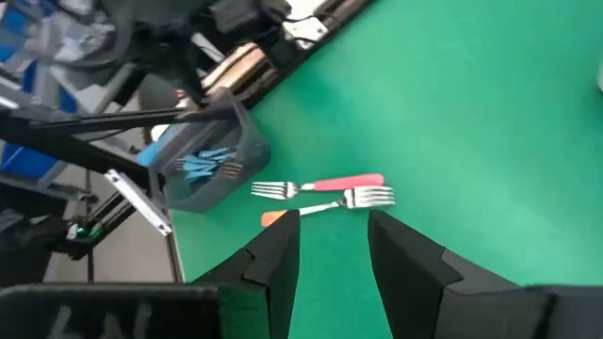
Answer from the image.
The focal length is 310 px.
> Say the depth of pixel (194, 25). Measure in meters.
0.331m
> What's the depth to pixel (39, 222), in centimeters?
59.9cm
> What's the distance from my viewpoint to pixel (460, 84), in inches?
15.8in
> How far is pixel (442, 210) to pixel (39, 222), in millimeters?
734mm
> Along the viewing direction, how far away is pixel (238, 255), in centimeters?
7.1cm
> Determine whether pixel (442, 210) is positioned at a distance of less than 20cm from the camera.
no
